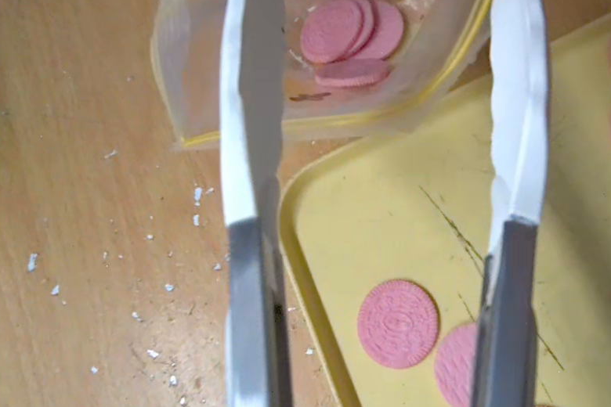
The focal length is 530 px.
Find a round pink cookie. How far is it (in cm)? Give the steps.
Pixel: (395, 318)
Edge pixels: (357, 324), (438, 324)
Span in pixels = 438 - 357 = 81 px
True span ≈ 4.2 cm
Distance = focal length × true span / span in pixels = 530 × 4.2 / 81 = 27.5 cm
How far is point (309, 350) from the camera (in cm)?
28.2
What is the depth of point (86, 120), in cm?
34.3
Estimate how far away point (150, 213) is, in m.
0.317
